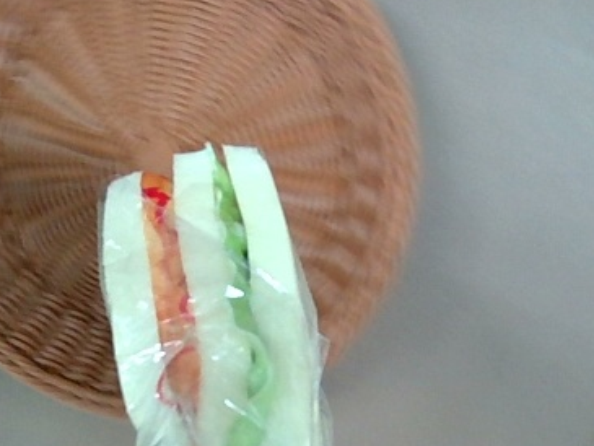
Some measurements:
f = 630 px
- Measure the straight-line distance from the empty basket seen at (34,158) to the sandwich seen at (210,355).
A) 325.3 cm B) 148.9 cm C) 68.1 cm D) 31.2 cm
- D
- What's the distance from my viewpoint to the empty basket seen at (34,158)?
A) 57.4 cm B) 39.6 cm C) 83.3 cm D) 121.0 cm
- B
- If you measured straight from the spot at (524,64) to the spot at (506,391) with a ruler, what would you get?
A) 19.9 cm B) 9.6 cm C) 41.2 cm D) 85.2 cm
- A
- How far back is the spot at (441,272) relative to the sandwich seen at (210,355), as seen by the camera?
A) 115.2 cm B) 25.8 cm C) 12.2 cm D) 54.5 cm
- B
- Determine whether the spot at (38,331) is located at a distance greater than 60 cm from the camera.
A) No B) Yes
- A
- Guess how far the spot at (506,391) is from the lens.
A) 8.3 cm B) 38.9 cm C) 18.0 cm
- B
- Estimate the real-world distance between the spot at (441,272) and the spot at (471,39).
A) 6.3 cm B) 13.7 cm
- B
